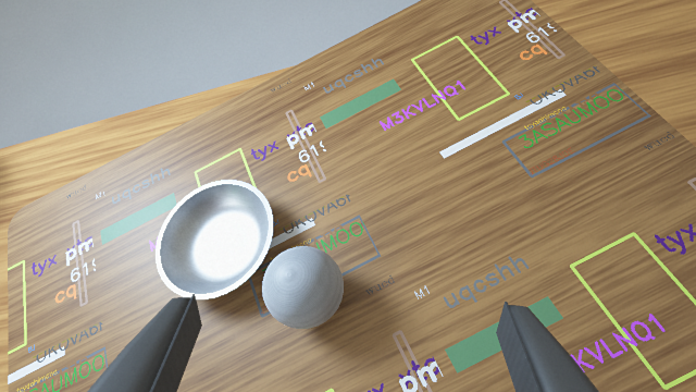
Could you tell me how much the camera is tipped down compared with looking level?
approx. 59 degrees
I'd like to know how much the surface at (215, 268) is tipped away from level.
approx. 0 degrees
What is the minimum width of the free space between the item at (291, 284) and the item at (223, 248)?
approx. 1.1 cm
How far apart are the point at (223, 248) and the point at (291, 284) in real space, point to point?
approx. 8.2 cm
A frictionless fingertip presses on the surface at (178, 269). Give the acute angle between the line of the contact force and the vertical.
approx. 47 degrees
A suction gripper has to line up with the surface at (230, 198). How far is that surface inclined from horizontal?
approx. 45 degrees
